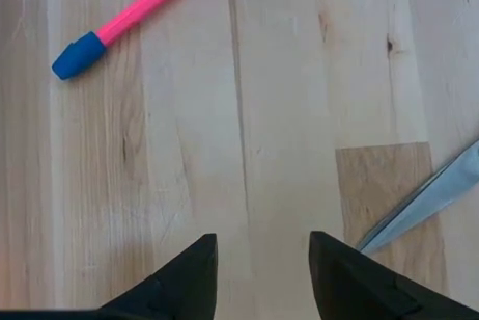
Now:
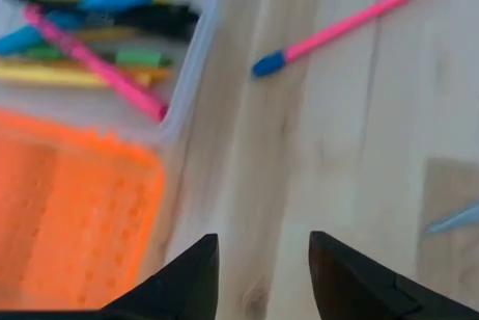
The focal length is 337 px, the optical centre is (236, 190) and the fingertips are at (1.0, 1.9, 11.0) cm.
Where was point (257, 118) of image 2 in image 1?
[81, 141]
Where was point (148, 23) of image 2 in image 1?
out of view
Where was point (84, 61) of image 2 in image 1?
out of view
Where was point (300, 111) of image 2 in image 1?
[144, 118]
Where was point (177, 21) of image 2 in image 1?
out of view
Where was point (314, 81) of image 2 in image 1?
[156, 68]
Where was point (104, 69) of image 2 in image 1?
out of view
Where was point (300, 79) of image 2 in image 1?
[133, 68]
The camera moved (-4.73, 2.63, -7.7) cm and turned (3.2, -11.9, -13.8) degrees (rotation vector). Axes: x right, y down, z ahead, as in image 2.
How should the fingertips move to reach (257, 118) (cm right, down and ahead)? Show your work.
Same point in image 1: (81, 141)
Lens distortion: small
With the camera's turn undone = (81, 141) rotated by (-3.2, 11.9, 13.8) degrees = (172, 138)
Parallax in x = 172 − 257 = -85 px
Pixels from centre = 172 − 236 = -64 px
Depth = (focal length × move right − pixels from centre × move ahead) / parallax = (337 × (-4.73) − (-64) × (-7.7)) / (-85) = (-1594.01 − 492.8) / (-85) = -2086.81 / (-85) = 24.6 cm
Right of the camera = (x − centre x) × depth / focal length = (257 − 236) × 24.6 / 337 = 1.5 cm
Down from the camera = (y − centre y) × depth / focal length = (118 − 190) × 24.6 / 337 = -5.3 cm
From the fingertips = (right, down, depth) − fingertips = (1.5, -5.3, 24.6) − (1.0, 1.9, 11.0) = (0.5, -7.2, 13.6) cm
If I closed now, would that point be between the fingertips? no
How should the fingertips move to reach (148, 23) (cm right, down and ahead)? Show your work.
Same point in image 1: out of view, so can't triangulate
Depth ≈ 25.4 cm
Right of the camera = (x − centre x) × depth / focal length = (148 − 236) × 25.4 / 337 = -6.6 cm
Down from the camera = (y − centre y) × depth / focal length = (23 − 190) × 25.4 / 337 = -12.6 cm
From the fingertips = (right, down, depth) − fingertips = (-6.6, -12.6, 25.4) − (1.0, 1.9, 11.0) = (-7.6, -14.5, 14.4) cm
If I closed now, would that point be between the fingertips? no
